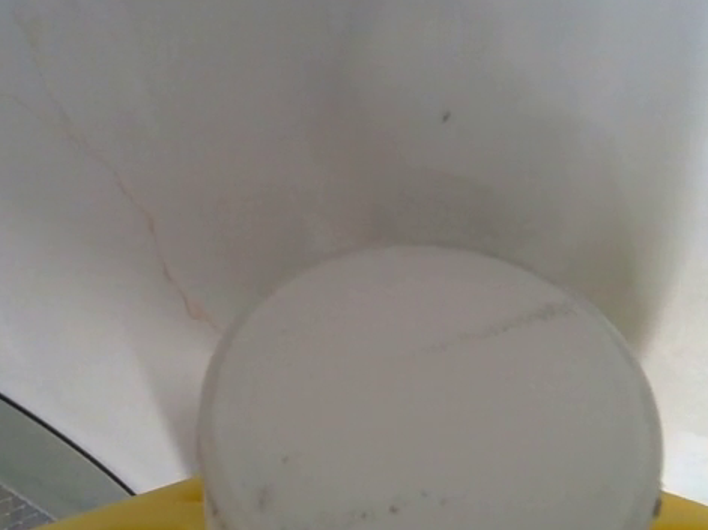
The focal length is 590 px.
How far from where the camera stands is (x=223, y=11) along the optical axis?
72 millimetres

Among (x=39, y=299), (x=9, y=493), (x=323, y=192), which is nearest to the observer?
(x=323, y=192)

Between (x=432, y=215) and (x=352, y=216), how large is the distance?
0.012m

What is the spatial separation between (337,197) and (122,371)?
0.075 m

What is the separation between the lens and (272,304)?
0.072 metres

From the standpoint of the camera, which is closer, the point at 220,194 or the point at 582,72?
the point at 582,72

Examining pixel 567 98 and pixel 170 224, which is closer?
pixel 567 98

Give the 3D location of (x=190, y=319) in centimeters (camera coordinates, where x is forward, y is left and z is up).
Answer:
(11.2, 3.0, -1.0)

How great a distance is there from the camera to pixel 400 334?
2.66 inches

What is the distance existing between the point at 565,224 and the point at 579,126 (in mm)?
14

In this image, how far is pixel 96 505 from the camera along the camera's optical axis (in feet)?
0.544

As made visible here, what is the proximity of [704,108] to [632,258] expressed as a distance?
0.021 metres

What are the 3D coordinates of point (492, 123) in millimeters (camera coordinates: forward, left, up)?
(70, -17, 17)

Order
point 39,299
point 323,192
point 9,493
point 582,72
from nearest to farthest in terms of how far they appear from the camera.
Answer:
point 582,72
point 323,192
point 39,299
point 9,493

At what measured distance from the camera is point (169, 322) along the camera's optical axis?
4.52 inches

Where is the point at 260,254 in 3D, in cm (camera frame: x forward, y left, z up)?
(9.6, 1.5, 0.2)

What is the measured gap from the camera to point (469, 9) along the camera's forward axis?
6.3cm

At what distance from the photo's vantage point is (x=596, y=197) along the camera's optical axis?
0.072 metres

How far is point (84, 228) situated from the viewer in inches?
4.12

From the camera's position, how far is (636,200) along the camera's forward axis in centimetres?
7.0

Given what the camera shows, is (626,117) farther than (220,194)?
No

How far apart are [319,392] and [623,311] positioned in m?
0.046
